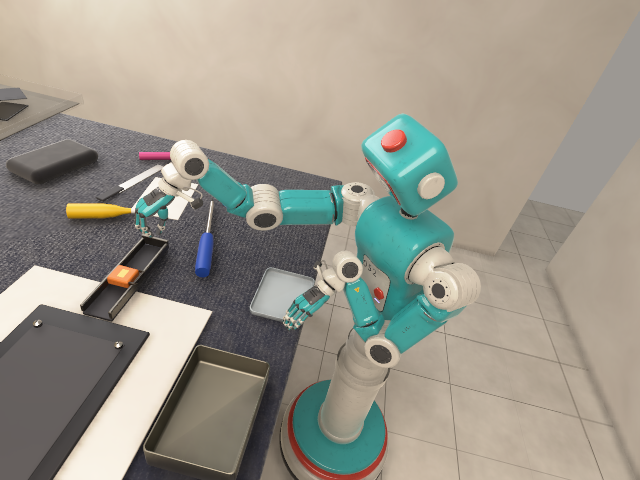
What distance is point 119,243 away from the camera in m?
1.085

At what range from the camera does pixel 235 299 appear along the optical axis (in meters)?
0.999

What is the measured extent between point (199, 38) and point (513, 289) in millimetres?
2354

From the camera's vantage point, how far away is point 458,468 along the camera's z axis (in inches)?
58.91

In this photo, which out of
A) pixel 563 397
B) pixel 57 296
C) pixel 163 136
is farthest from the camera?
pixel 163 136

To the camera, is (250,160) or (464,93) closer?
(250,160)

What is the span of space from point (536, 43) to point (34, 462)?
92.91 inches

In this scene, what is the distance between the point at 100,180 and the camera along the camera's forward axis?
51.23 inches

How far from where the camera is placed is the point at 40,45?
2331 millimetres

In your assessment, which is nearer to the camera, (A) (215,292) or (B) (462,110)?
(A) (215,292)

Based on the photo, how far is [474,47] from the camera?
1.937 meters

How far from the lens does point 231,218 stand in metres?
1.261

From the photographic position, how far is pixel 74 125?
156.2 centimetres

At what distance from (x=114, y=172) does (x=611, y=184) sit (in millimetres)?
2485

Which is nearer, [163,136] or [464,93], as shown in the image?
[464,93]

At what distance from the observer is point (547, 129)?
210.3 centimetres

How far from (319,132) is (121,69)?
1244 millimetres

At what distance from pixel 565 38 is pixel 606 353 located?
153.4 centimetres

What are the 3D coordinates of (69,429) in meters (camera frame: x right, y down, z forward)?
(-0.439, 0.332, 0.681)

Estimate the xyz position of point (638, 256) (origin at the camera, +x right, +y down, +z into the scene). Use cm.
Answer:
(152.0, 7.9, 185.6)

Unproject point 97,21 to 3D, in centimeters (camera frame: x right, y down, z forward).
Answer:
(-125.3, -123.0, 218.9)

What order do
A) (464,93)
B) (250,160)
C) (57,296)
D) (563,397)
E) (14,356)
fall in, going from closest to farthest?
(14,356) → (57,296) → (250,160) → (563,397) → (464,93)

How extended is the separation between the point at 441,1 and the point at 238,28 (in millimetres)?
1040
